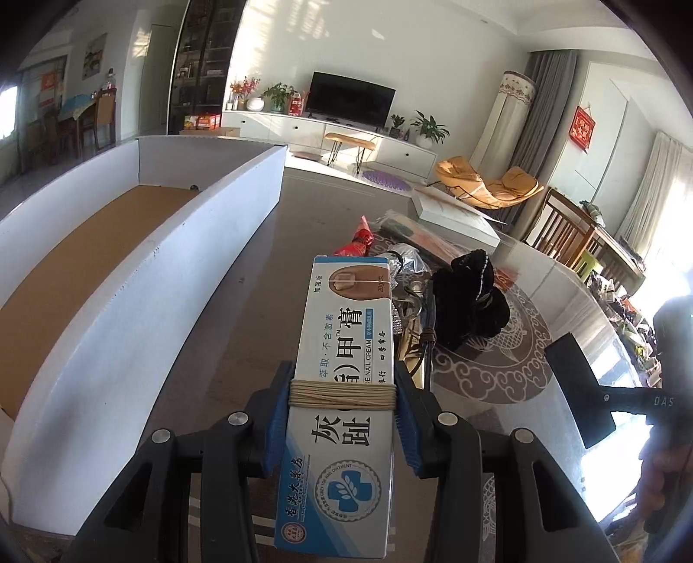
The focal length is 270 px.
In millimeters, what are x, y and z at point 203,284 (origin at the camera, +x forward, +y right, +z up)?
(217, -122, 14)

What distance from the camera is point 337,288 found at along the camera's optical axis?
0.428ft

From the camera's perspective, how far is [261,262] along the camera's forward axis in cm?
29.9

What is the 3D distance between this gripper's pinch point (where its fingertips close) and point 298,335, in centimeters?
11.2

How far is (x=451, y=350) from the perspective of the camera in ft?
0.879

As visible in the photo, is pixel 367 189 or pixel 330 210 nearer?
pixel 330 210

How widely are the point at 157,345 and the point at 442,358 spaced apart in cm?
25.5

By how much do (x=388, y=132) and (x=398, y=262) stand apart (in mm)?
2831

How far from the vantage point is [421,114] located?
2.259m

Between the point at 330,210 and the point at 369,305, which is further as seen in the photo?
the point at 330,210

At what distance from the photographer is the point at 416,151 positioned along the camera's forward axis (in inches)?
95.97

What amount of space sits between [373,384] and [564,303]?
0.611m

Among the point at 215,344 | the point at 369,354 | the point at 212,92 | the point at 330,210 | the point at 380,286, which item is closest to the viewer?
the point at 369,354

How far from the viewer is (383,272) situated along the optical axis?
0.135 m

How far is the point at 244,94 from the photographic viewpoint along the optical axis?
2.170m

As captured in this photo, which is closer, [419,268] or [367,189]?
[419,268]

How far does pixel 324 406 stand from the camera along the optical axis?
0.097m

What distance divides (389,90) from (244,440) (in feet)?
10.130

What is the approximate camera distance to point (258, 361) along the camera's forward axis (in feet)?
0.681

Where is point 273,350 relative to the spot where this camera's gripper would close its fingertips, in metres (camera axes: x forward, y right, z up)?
(0.089, -0.056, -0.007)

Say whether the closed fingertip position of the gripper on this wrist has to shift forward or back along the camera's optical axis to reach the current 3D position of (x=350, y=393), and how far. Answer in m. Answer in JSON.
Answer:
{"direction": "back", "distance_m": 0.031}

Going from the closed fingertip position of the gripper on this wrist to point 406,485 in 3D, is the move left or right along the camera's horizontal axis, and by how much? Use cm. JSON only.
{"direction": "right", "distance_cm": 5.0}

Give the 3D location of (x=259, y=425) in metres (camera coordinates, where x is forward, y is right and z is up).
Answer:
(0.075, -0.025, -0.039)

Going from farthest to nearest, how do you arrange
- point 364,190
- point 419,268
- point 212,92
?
point 212,92, point 364,190, point 419,268

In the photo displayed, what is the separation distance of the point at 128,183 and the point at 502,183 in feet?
8.869

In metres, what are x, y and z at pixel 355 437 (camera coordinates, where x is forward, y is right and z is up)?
(0.089, 0.006, -0.050)
